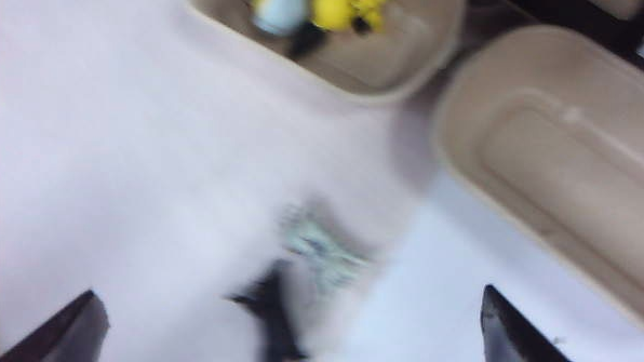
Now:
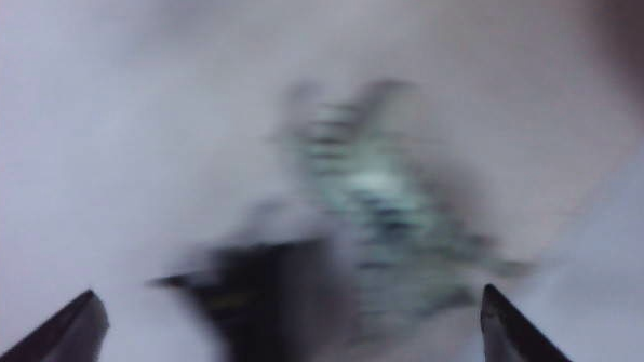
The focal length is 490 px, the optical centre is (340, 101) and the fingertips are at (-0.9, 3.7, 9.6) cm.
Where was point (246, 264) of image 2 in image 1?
[267, 285]
